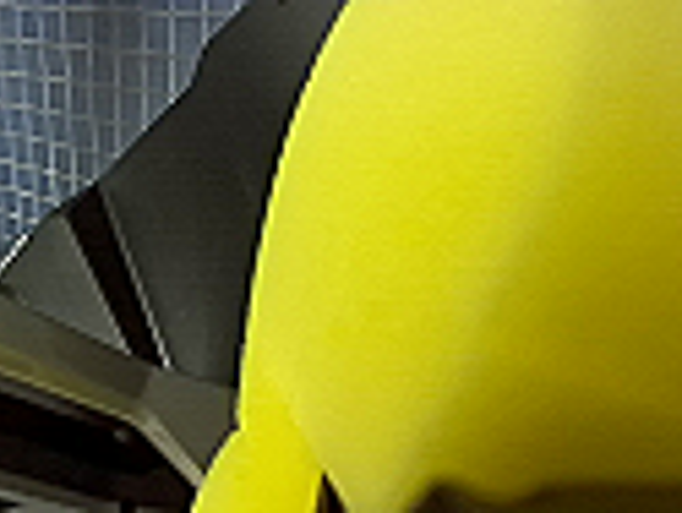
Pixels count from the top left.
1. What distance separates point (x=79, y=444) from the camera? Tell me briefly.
The depth at point (x=79, y=444) is 245 mm.
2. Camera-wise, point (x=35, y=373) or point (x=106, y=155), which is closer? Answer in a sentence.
For point (x=35, y=373) versus point (x=106, y=155), closer to the camera is point (x=35, y=373).
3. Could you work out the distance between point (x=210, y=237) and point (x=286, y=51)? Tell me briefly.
The estimated distance from point (x=286, y=51) to point (x=210, y=237) is 164 mm.
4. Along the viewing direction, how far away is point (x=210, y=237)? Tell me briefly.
Point (x=210, y=237) sits 390 mm from the camera.
